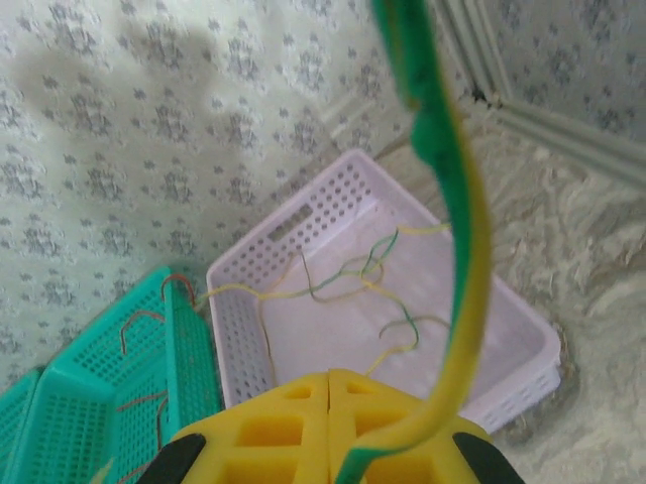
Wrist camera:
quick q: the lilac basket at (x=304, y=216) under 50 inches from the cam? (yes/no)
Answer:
Yes.
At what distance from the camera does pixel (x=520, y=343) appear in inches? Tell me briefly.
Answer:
Around 12.7 inches.
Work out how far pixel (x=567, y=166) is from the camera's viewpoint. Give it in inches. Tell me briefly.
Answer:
It's roughly 15.7 inches from the lens.
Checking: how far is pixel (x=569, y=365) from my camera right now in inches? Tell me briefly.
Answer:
Maybe 11.8 inches.
